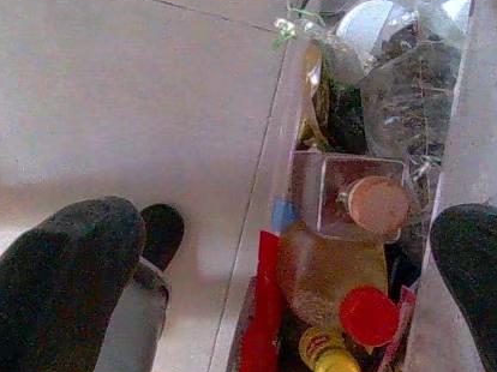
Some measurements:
Estimate the red cap at x=366, y=311's real width, not how big it looks in the image. Answer: 0.040 m
distance camera the red cap at x=366, y=311 Answer: 0.325 m
